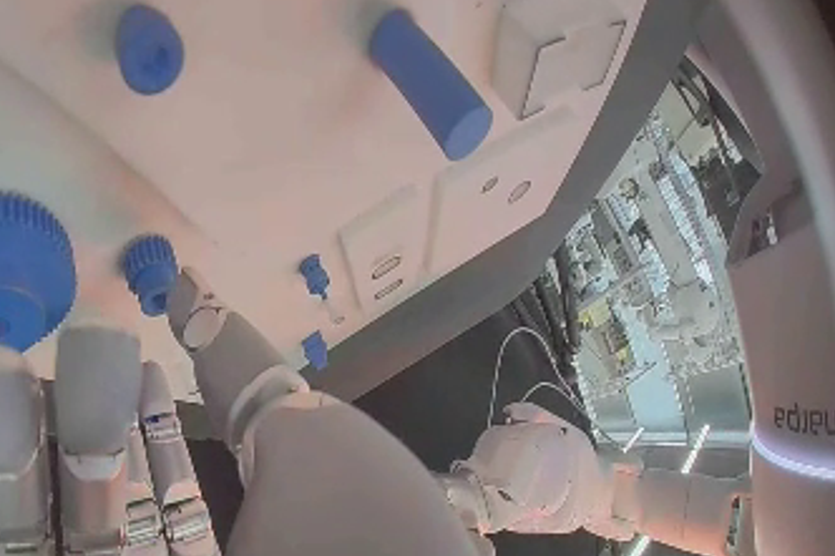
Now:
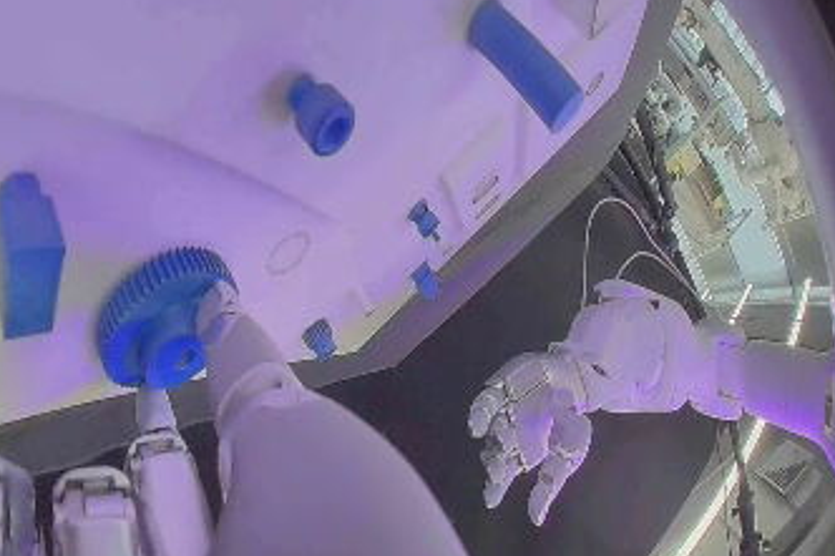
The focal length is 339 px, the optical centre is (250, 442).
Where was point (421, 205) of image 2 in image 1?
[313, 259]
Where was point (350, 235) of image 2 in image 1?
[224, 262]
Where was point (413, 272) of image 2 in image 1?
[304, 340]
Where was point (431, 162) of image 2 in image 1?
[326, 208]
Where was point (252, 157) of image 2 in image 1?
[80, 99]
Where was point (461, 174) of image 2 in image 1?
[360, 239]
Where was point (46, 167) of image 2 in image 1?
out of view
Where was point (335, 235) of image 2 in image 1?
[204, 255]
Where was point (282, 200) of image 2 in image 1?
[134, 181]
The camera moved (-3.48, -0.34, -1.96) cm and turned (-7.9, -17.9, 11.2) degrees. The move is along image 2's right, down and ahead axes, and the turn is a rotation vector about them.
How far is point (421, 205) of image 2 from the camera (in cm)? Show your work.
In image 1: (313, 259)
Lens distortion: too large to triangulate
Estimated depth ≈ 16.9 cm
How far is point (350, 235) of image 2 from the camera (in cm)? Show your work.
In image 1: (224, 262)
Lens distortion: too large to triangulate
Estimated depth ≈ 16.4 cm
